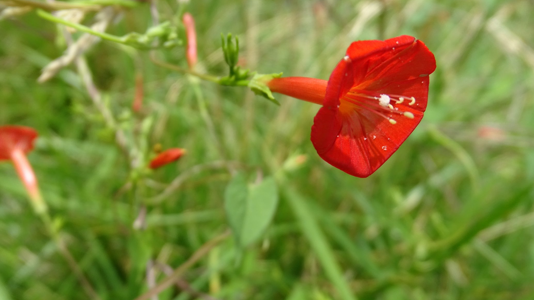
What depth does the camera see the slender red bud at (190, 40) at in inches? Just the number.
4.8
